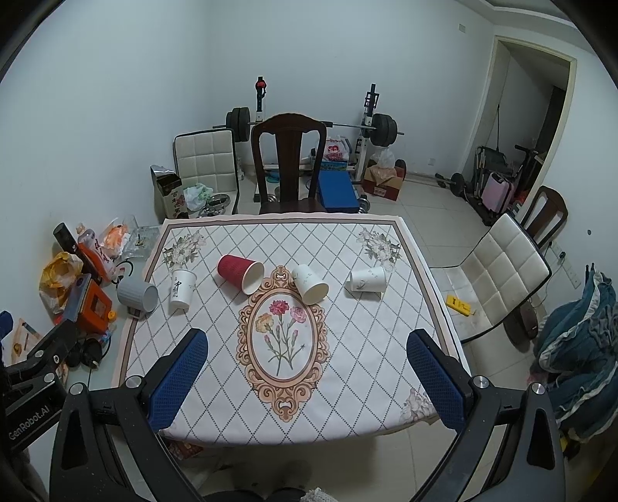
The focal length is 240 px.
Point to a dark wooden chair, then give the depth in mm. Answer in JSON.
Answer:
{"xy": [288, 162], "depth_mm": 1307}

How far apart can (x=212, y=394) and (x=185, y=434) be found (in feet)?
0.40

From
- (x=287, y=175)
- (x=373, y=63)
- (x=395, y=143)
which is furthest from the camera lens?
(x=395, y=143)

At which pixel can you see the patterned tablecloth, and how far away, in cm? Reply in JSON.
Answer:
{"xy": [348, 348], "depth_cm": 54.0}

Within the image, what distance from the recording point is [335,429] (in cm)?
41.0

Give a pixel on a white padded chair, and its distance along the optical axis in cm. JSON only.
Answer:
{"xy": [498, 278], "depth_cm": 88.1}

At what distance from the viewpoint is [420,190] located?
2.54 m

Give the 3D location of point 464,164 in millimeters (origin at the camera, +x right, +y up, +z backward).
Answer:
(2113, 1310, -2486)

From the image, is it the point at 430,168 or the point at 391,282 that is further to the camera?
the point at 430,168

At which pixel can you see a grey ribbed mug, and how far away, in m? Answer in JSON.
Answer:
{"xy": [137, 295], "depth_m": 0.505}

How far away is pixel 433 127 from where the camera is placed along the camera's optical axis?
216.6cm

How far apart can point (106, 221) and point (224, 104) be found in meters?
1.72

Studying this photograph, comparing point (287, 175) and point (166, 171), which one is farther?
point (287, 175)

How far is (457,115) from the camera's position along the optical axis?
2.02 m

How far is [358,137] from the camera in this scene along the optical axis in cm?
227.1

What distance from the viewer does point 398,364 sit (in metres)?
0.51

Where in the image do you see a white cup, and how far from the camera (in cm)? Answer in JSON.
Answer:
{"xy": [310, 283], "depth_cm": 57.8}

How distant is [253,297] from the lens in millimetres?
619

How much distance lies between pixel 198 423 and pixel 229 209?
3.950 ft

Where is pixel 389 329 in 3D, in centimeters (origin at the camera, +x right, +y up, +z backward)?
(21.3, -17.4, -57.6)

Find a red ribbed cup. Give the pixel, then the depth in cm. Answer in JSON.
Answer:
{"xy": [240, 272], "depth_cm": 57.4}

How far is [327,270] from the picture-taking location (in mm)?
696

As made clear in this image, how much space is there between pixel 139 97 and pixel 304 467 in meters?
1.95
